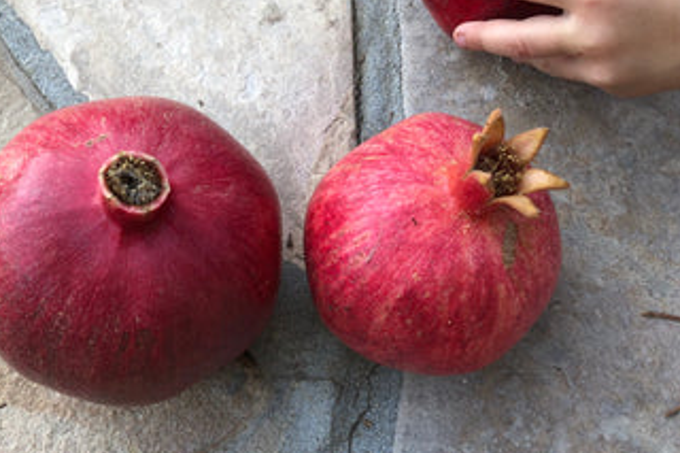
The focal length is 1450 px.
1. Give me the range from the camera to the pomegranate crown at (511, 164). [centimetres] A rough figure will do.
about 48 cm
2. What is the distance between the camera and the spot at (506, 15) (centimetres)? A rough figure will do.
about 56 cm
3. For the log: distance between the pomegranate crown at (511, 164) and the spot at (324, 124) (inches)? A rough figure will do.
about 4 in
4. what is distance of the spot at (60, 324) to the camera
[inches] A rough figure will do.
about 18 in
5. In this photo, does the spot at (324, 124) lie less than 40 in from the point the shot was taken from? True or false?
true
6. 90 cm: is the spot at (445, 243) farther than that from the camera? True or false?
false
